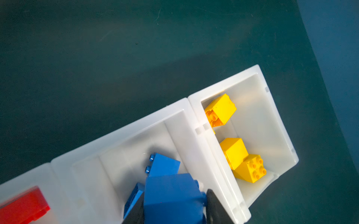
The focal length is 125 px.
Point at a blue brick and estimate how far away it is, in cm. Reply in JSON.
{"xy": [173, 195], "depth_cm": 7.9}
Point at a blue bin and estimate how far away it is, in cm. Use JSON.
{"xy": [125, 155], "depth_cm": 17.2}
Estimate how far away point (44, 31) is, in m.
0.162
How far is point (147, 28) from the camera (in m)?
0.208
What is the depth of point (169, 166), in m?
0.174
